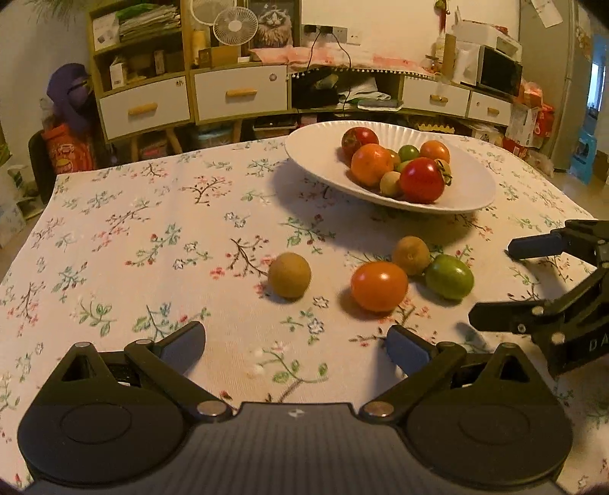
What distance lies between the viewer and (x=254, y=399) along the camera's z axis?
12.5 cm

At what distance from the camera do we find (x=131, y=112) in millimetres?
843

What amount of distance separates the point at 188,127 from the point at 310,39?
718 mm

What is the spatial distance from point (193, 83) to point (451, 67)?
125.5 cm

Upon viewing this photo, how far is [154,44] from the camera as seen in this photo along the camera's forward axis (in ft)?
2.591

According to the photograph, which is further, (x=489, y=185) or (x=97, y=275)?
(x=489, y=185)

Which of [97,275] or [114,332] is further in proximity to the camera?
[97,275]

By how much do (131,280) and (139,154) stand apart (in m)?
1.100

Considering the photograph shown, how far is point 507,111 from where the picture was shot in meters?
1.233

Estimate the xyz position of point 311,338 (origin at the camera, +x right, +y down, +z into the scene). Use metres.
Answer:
(0.009, 0.043, 0.152)

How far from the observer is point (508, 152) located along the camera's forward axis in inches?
16.30

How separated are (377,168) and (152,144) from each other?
109.8 centimetres

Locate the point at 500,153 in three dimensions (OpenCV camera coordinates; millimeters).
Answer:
(381, -200, 400)

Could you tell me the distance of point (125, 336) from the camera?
14.5 cm

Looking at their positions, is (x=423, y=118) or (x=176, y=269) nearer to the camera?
(x=176, y=269)

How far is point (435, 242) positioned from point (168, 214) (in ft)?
0.751

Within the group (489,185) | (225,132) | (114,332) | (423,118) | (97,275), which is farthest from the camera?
(423,118)

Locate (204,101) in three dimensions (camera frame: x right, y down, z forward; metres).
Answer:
(-0.350, -0.612, 0.925)

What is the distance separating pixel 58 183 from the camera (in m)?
0.279

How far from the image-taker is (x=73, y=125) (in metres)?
0.804

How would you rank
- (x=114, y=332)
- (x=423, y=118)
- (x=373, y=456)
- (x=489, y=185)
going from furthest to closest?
1. (x=423, y=118)
2. (x=489, y=185)
3. (x=114, y=332)
4. (x=373, y=456)

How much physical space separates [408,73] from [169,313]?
54.01 inches

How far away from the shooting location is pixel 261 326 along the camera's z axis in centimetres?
15.6
